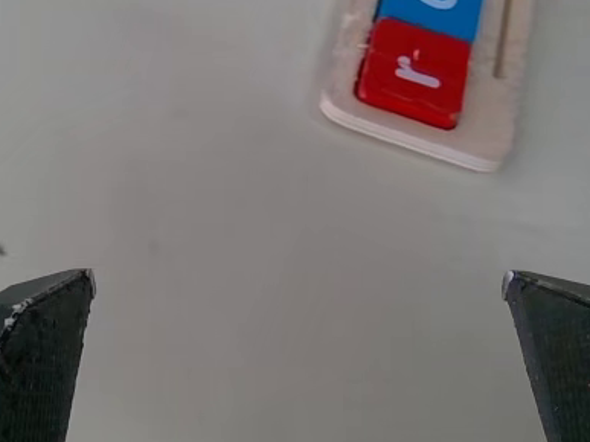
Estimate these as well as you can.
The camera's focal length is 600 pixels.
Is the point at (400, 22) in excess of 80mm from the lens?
Yes
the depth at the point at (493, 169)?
184mm
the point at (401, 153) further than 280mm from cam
No
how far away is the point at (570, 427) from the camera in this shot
84mm
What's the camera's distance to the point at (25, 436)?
70mm
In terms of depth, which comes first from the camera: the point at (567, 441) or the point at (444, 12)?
The point at (567, 441)
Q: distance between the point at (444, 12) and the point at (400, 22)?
17mm
